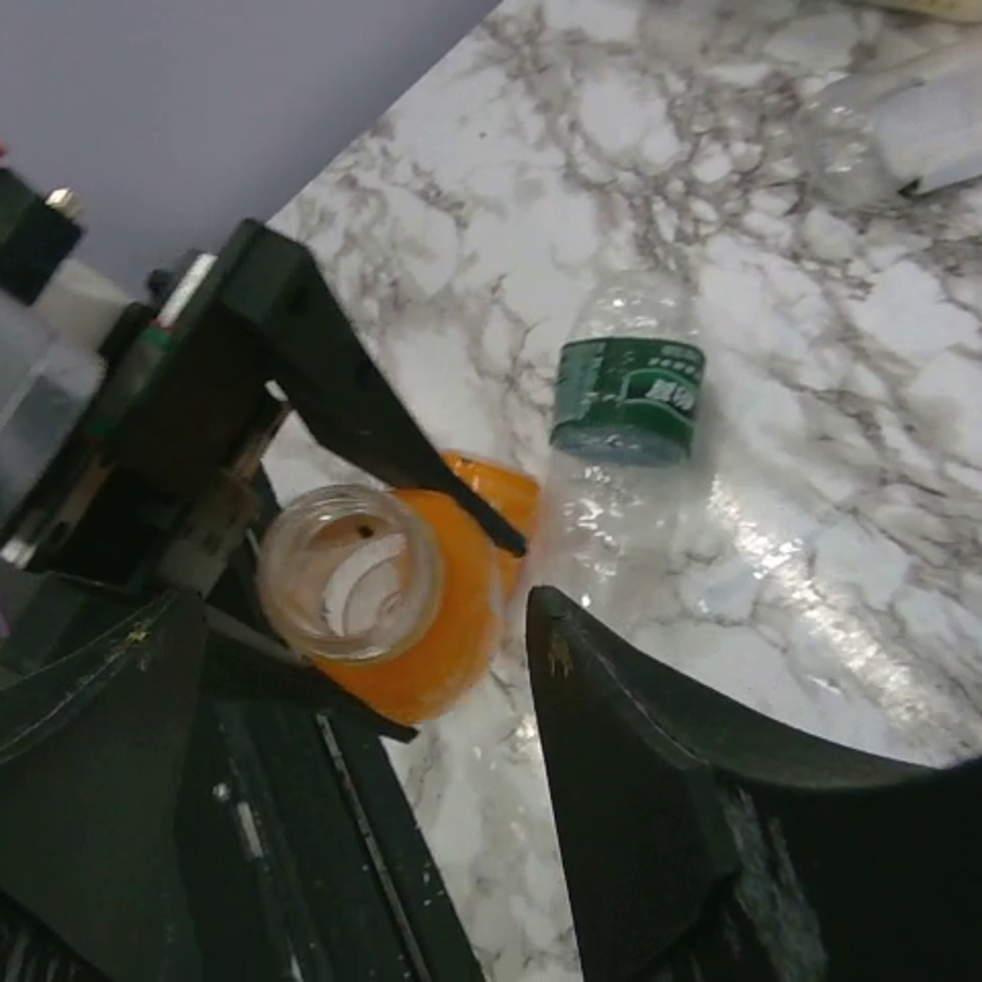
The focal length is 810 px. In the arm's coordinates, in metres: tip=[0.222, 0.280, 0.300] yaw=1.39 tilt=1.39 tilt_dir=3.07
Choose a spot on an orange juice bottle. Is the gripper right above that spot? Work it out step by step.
Orange juice bottle: at (383, 584)
Where the gripper would land: (697, 789)
Error right in the picture ≈ -0.010 m
Error up in the picture ≈ 0.013 m
Picture right, in the arm's axes = (cos(yaw), sin(yaw)) = (cos(1.39), sin(1.39)) = (0.180, 0.984)
Picture up, in the arm's axes = (-sin(yaw), cos(yaw)) = (-0.984, 0.180)
Move = error right × picture right + error up × picture up = -0.010 × (0.180, 0.984) + 0.013 × (-0.984, 0.180) = (-0.015, -0.007) m
New position = tip + move = (0.222, 0.280) + (-0.015, -0.007) = (0.207, 0.273) m
Length of the move = √((-0.015)² + (-0.007)²) = 0.017 m
Lined up (within 0.02 m)? 0.017 < 0.02, so yes
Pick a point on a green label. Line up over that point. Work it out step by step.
Green label: at (625, 389)
Where the gripper would land: (697, 789)
Error right in the picture ≈ 0.009 m, after correcting for the viewing angle (in raw pixels, the point is left of the landing spot)
Error up in the picture ≈ 0.184 m
Picture right, in the arm's axes = (cos(yaw), sin(yaw)) = (cos(1.39), sin(1.39)) = (0.180, 0.984)
Picture up, in the arm's axes = (-sin(yaw), cos(yaw)) = (-0.984, 0.180)
Move = error right × picture right + error up × picture up = 0.009 × (0.180, 0.984) + 0.184 × (-0.984, 0.180) = (-0.179, 0.042) m
New position = tip + move = (0.222, 0.280) + (-0.179, 0.042) = (0.043, 0.322) m
Length of the move = √((-0.179)² + 0.042²) = 0.184 m
Lined up before moving (within 0.02 m)? 0.184 ≥ 0.02, so no
